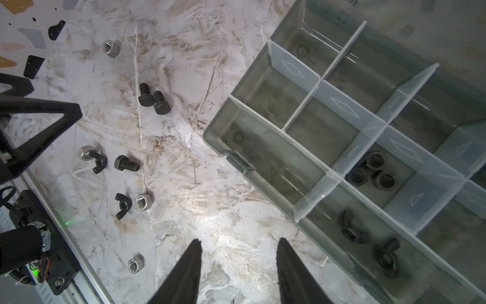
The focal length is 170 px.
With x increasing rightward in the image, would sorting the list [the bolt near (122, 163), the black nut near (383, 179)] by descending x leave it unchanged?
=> No
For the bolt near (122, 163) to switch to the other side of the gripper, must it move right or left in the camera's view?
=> Right
